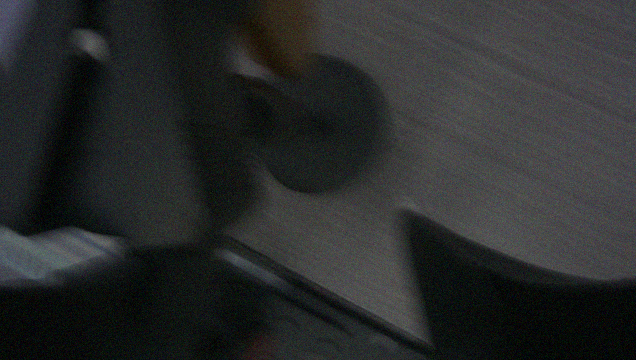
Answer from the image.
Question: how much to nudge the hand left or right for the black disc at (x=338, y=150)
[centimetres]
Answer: right 1.9 centimeters

